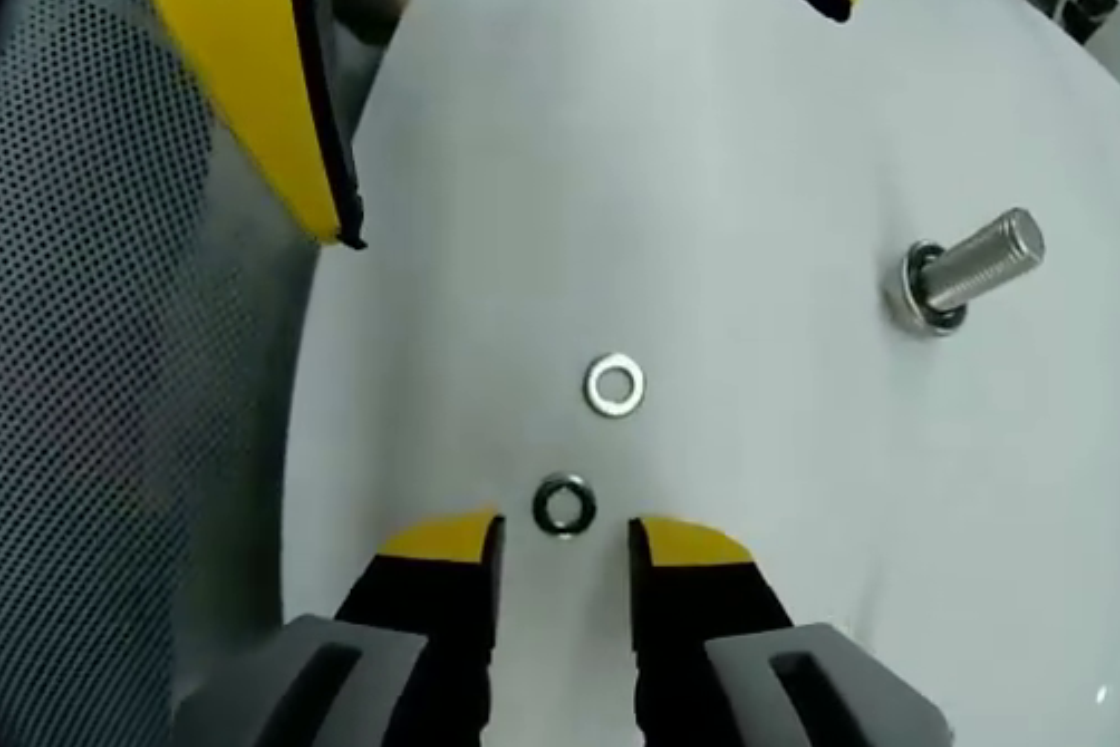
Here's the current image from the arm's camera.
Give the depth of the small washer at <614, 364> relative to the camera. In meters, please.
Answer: about 0.143 m
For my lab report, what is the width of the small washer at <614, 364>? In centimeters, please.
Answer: about 1.8 cm
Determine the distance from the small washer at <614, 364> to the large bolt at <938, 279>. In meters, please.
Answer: about 0.115 m
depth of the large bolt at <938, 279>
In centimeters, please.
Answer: about 11.7 cm
